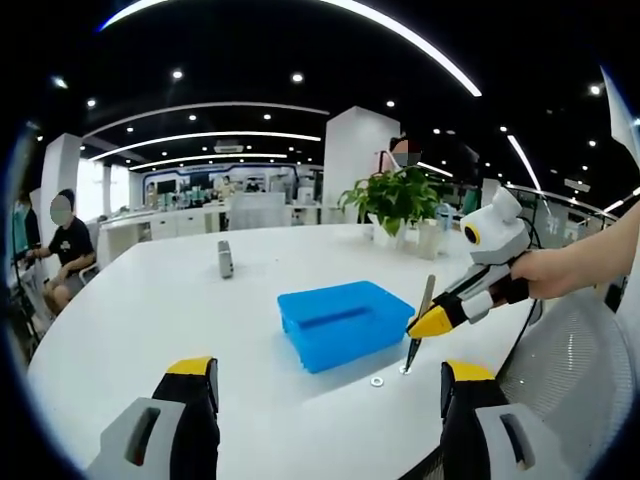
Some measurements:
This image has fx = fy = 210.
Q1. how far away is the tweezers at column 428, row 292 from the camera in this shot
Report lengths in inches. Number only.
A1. 8.5

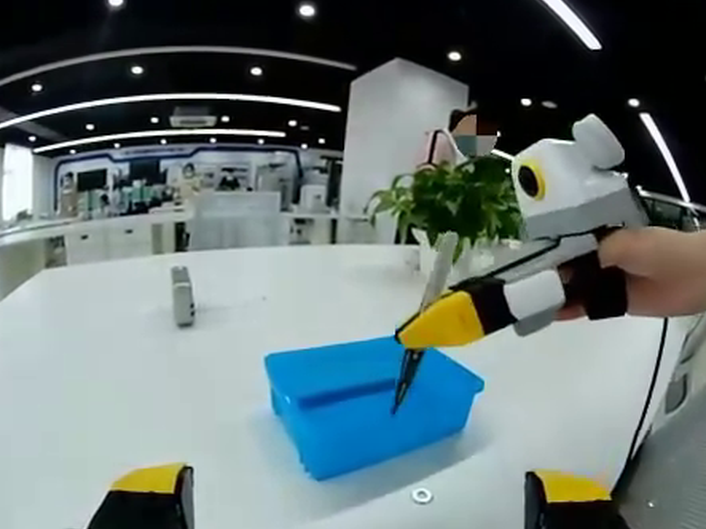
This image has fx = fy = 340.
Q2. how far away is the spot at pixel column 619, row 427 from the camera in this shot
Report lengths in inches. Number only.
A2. 10.1

